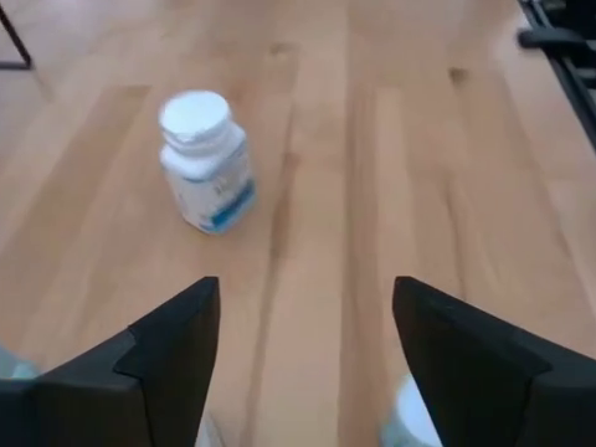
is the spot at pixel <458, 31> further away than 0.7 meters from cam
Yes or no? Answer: no
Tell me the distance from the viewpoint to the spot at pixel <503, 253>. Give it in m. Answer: roughly 0.261 meters
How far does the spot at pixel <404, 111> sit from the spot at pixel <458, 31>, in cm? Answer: roughly 15.3 centimeters
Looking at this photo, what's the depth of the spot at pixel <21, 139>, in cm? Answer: roughly 33.4 centimeters
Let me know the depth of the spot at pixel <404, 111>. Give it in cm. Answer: roughly 34.9 centimeters
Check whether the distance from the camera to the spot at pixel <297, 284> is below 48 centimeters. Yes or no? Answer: yes
